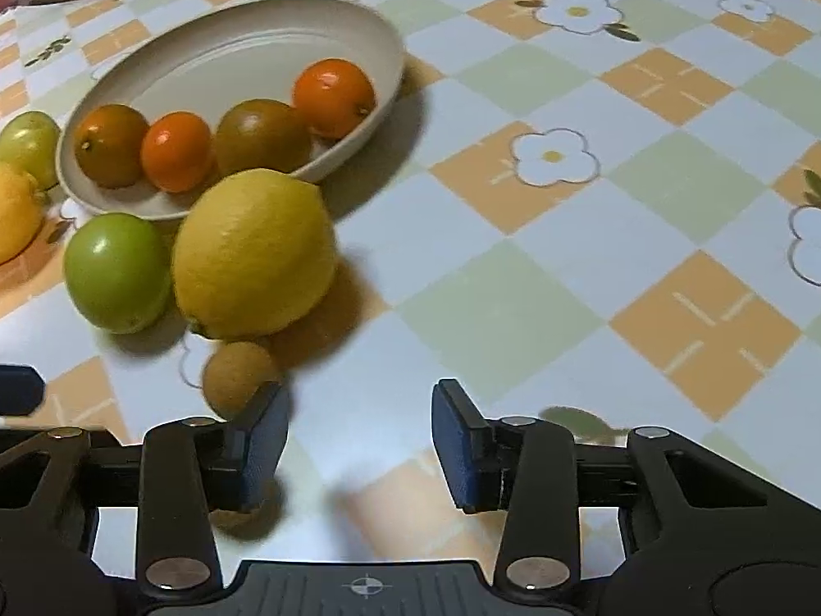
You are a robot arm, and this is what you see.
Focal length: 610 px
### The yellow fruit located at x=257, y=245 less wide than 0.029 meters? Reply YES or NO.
NO.

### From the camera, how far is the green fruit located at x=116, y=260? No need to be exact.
About 0.23 meters.

